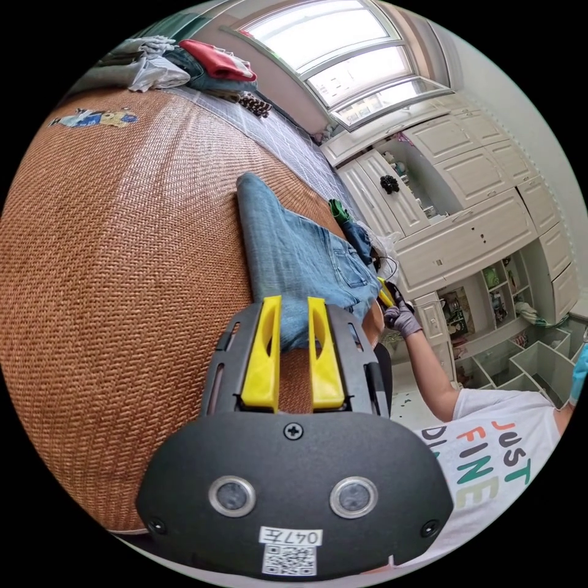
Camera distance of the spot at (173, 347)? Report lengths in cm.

14

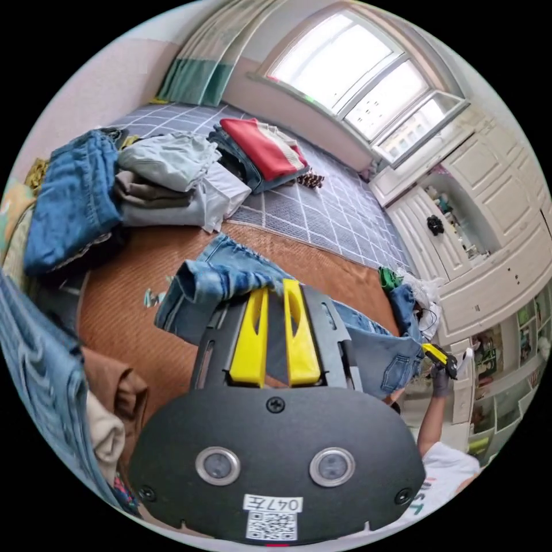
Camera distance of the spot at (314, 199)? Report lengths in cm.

99

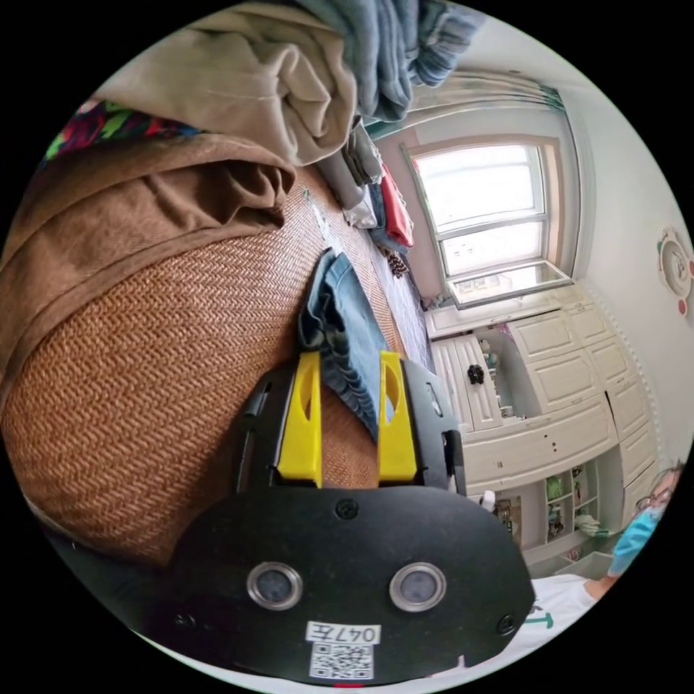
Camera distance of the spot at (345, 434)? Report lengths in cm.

27

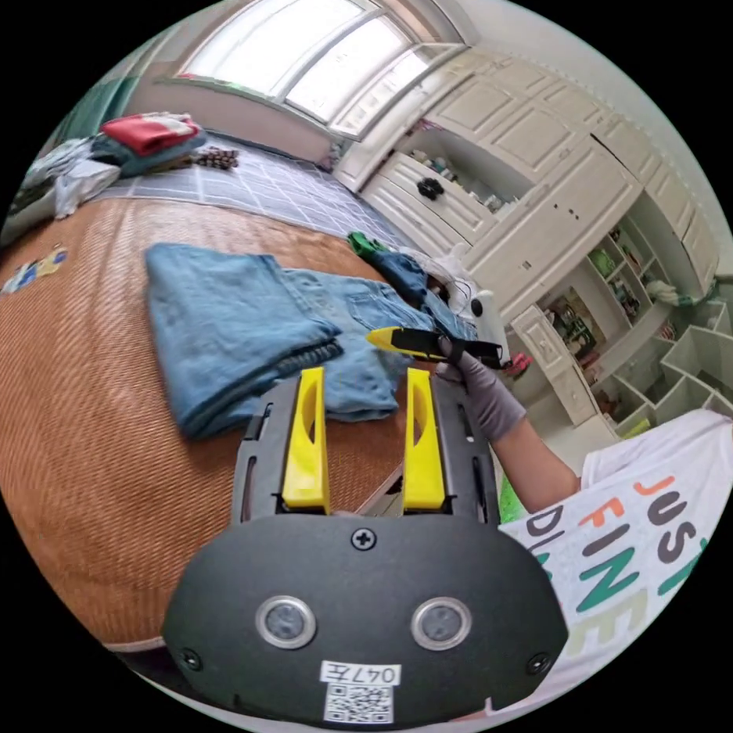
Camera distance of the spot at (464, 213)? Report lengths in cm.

153

